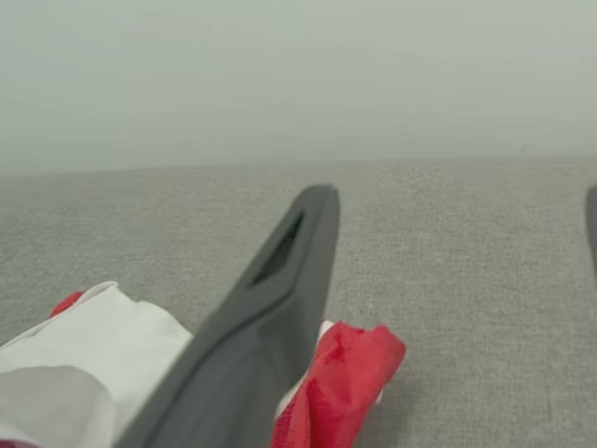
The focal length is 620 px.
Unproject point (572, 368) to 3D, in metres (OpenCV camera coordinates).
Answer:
(0.126, 0.069, 0.273)

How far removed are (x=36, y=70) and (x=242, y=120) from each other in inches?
9.09

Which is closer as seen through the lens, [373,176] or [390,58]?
[373,176]

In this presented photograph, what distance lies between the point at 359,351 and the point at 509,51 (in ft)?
1.356

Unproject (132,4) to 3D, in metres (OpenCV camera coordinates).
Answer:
(-0.164, -0.222, 0.660)

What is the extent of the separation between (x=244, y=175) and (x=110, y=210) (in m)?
0.099

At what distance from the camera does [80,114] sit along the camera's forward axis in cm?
75.9

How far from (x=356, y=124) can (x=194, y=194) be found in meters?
0.229

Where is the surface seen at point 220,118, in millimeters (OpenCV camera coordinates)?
(-82, -117, 707)

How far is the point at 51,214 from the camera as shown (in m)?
0.514

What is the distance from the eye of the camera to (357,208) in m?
0.427

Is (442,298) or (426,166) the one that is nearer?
(442,298)

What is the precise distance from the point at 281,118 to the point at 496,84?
235 mm

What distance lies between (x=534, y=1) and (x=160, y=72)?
1.302ft

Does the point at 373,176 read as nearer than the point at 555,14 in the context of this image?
Yes

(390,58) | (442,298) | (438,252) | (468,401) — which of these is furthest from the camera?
(390,58)

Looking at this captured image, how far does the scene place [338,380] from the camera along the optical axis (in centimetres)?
25.5

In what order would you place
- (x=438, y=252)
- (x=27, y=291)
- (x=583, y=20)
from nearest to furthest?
(x=438, y=252)
(x=27, y=291)
(x=583, y=20)

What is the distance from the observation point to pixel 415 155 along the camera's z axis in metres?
0.662

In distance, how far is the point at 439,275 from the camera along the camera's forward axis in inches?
13.68

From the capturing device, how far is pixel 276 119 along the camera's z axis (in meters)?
0.687

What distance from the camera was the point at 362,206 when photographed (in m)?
0.429

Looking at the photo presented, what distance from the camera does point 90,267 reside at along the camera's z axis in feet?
1.422
